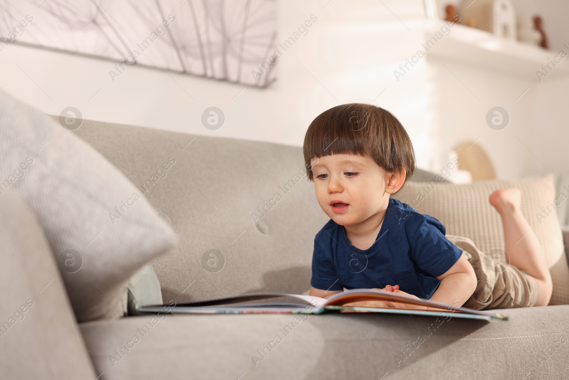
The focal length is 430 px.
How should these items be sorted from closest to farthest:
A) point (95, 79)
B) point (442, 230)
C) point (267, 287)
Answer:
point (442, 230)
point (267, 287)
point (95, 79)

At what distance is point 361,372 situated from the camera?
21.2 inches

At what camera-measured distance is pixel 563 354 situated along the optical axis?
67cm

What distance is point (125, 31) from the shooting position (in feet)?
5.41

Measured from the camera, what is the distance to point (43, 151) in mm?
493

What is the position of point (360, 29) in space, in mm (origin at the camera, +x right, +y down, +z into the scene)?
(431, -913, 2439)

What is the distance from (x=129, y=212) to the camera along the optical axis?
1.58 ft

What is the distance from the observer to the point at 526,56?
324 centimetres

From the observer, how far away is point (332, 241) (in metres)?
1.02

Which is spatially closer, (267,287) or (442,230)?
(442,230)

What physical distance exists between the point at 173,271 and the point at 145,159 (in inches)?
12.3

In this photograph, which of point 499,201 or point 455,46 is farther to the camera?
point 455,46

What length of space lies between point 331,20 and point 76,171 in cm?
211

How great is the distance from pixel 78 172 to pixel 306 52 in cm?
192

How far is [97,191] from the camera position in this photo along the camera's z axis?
49cm

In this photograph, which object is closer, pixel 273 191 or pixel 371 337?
pixel 371 337

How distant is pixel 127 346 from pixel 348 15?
2290 millimetres

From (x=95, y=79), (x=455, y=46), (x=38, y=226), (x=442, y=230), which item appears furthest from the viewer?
(x=455, y=46)

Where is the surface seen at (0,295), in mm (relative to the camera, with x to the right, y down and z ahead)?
(-259, 96, 392)

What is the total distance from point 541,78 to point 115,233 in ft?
13.6

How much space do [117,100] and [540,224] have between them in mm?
1526

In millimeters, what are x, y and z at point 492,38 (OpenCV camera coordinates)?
(1450, -1053, 2990)

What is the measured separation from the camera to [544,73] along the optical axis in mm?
3578
